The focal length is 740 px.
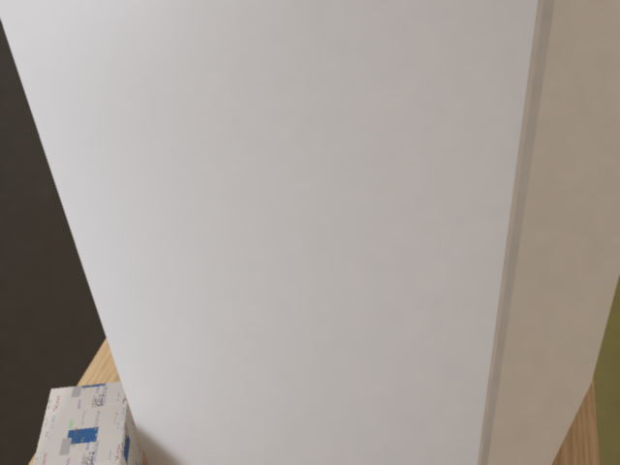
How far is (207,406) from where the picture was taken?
0.53m

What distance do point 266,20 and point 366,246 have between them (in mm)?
109

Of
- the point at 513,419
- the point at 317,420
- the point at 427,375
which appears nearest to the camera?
the point at 427,375

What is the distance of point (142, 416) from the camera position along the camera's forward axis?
0.61 metres

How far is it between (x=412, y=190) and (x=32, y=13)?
8.95 inches

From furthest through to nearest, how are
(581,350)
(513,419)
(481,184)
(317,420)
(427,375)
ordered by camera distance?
1. (581,350)
2. (317,420)
3. (513,419)
4. (427,375)
5. (481,184)

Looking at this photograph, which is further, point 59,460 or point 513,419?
point 59,460

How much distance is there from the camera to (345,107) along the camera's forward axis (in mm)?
301

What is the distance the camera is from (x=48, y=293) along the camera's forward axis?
1.26 meters

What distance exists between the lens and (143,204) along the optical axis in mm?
430

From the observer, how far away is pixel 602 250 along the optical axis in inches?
19.47

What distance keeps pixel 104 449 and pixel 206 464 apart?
3.44 inches

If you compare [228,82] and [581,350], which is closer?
[228,82]

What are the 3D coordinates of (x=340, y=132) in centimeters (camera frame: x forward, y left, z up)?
(31.0, -1.3, 4.2)

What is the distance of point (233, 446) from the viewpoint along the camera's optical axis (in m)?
0.54

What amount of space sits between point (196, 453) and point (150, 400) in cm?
5.6

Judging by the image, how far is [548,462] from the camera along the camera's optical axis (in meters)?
0.62

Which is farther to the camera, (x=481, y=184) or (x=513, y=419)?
(x=513, y=419)

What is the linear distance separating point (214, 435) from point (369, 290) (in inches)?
9.84

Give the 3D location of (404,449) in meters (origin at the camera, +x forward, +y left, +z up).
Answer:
(0.415, -0.053, -0.122)

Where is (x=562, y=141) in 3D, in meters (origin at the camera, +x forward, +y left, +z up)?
(0.303, -0.103, 0.037)

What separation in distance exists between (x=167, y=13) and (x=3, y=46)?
0.86 meters

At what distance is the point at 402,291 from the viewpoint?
0.34 m
